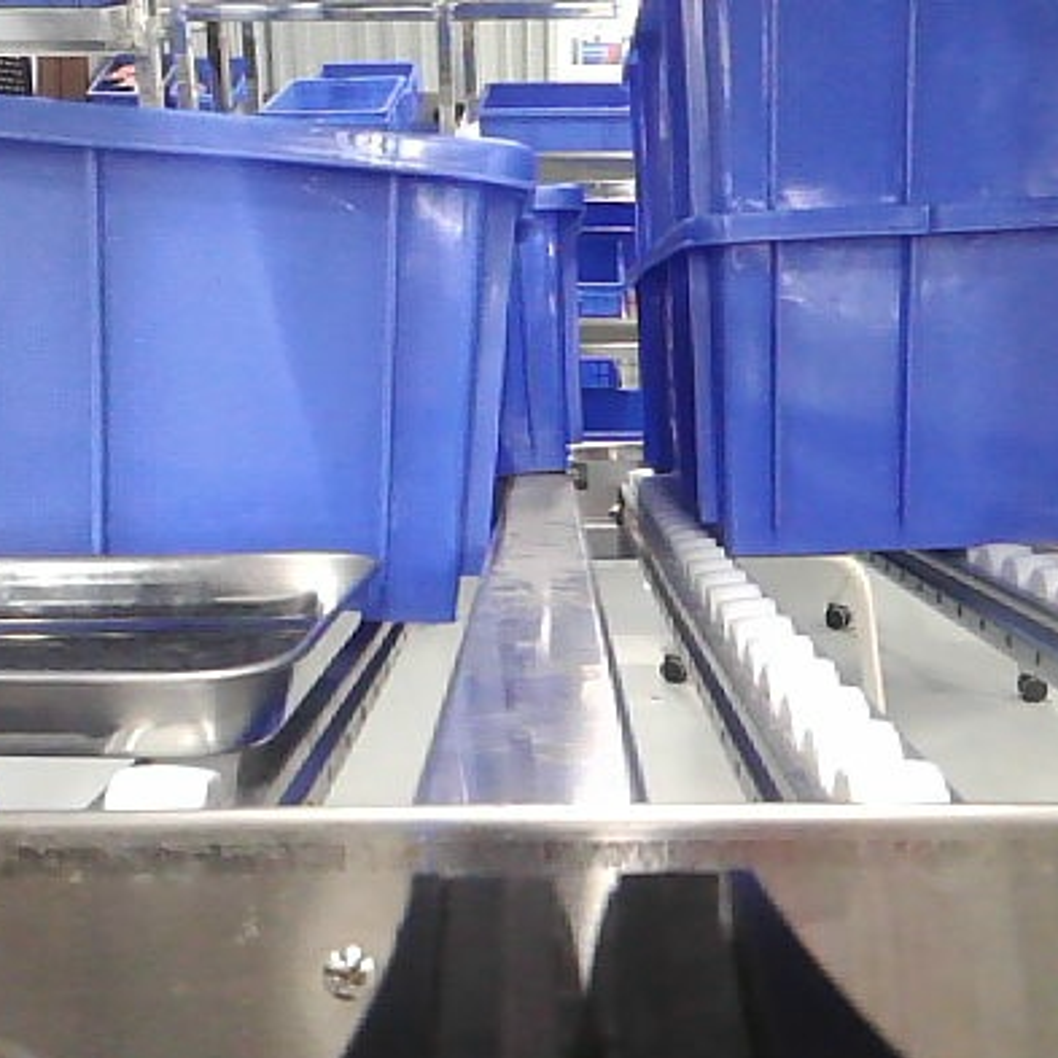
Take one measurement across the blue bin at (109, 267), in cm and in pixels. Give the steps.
Real span ≈ 15.1 cm
Opposite edges: (85, 553), (123, 110)
Span in pixels = sqrt((123 - 85)^2 + (553 - 110)^2) = 445 px
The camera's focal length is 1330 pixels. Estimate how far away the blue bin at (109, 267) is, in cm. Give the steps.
Depth = focal length * real span / span in pixels = 1330 * 15.1 / 445 = 45.1 cm
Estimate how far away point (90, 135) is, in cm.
44.5
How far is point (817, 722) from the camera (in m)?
0.406
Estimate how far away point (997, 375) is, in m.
0.666
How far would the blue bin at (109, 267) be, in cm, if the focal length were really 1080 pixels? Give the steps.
Depth = focal length * real span / span in pixels = 1080 * 15.1 / 445 = 36.6 cm
